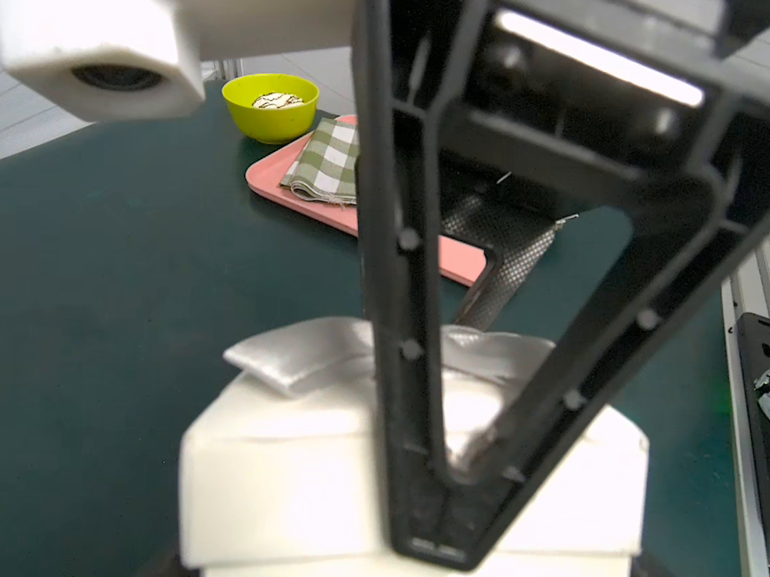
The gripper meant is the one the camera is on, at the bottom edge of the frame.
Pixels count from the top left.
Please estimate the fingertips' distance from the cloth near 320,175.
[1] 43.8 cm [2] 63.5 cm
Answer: 1
